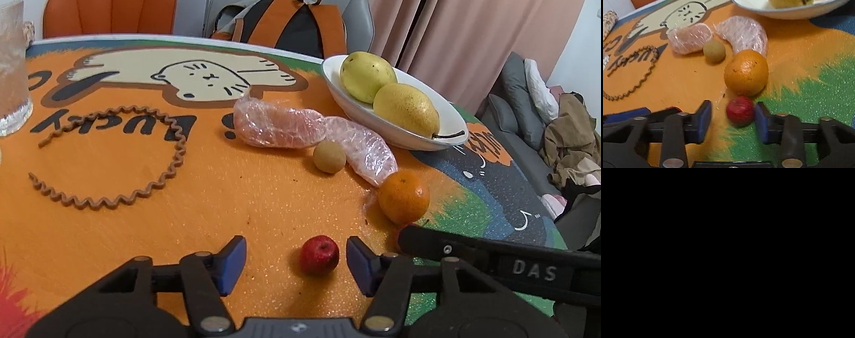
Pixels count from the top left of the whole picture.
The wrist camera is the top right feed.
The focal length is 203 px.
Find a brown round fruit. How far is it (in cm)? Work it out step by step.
Pixel: (714, 51)
Opposite edges: (705, 41), (721, 62)
Size in the image = √((721 − 705)² + (62 − 41)²) = 26 px
True size ≈ 3.2 cm
Distance = focal length × true size ÷ size in the image = 203 × 3.2 ÷ 26 = 25.0 cm
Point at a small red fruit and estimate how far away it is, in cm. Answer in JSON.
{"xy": [740, 110], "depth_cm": 16.1}
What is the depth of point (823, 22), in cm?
22.1
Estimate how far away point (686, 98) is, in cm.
22.4
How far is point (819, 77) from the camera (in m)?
0.173
